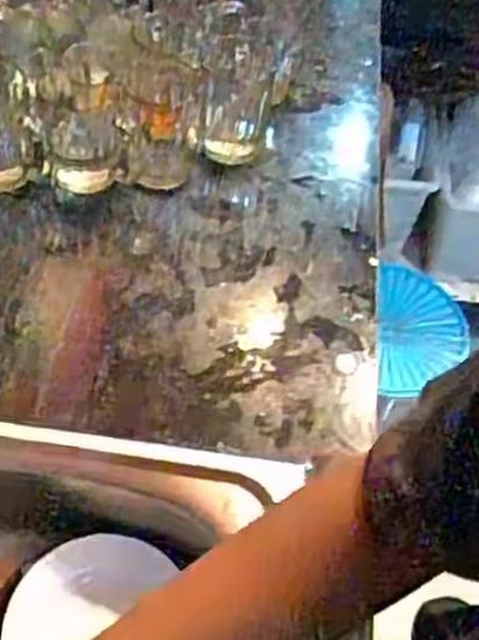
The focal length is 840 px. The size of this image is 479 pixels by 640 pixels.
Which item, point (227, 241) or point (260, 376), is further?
point (227, 241)

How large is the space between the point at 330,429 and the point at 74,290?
26.4cm

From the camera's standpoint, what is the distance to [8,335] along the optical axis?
731mm

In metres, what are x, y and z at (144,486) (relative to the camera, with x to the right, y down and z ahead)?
(-0.076, 0.133, 0.679)

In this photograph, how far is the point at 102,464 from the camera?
26.41 inches

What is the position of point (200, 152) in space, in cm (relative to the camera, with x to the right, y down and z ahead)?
(-4.2, -17.9, 88.2)

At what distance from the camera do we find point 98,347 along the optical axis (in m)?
0.732

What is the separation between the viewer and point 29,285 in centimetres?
76.5

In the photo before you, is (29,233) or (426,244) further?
(426,244)

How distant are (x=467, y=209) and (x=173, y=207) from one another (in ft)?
2.864

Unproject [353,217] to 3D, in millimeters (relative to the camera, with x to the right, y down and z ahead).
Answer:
(117, -105, 853)

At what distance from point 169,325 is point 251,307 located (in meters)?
0.078

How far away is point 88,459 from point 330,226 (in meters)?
0.342

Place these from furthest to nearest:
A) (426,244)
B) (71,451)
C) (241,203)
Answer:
(426,244)
(241,203)
(71,451)

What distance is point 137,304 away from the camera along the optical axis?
76.1cm

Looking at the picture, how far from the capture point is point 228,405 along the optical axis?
0.708 metres

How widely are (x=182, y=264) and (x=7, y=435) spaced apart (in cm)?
23.3

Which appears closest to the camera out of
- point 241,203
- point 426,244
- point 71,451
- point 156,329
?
point 71,451

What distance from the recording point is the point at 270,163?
89.2cm

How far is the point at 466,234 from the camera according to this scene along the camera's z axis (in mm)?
1633

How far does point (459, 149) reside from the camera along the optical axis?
5.156 ft

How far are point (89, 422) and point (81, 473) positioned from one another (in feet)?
0.138

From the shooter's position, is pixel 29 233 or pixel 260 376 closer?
pixel 260 376
